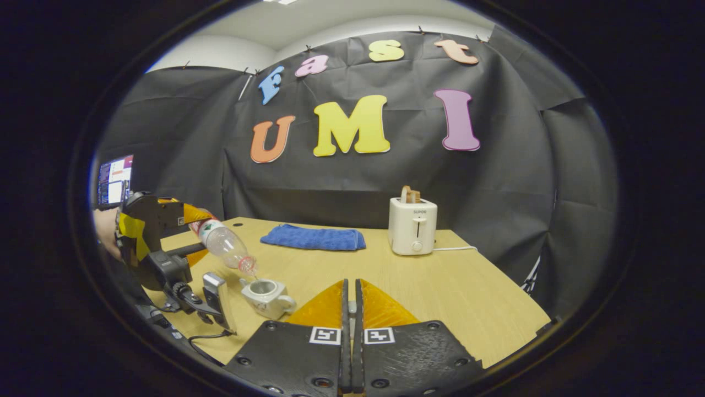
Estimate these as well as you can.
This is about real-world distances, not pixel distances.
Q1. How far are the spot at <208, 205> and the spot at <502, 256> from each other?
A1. about 1.905 m

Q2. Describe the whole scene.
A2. A wooden table stands in front of a dark backdrop decorated with large colourful letters. On the table are a toaster, a folded cloth and a mug, and a clear bottle is held tilted over the mug by a gripper on the left. Another gripper's black and orange fingers are at the bottom of the view.

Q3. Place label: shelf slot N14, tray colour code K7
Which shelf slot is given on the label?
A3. The label gives shelf slot N14.

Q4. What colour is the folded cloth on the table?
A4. Blue

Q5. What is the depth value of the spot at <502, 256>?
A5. about 0.590 m

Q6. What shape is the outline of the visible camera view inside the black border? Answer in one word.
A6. Oval

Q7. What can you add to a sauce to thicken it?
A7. Cornflour mixed with cold water

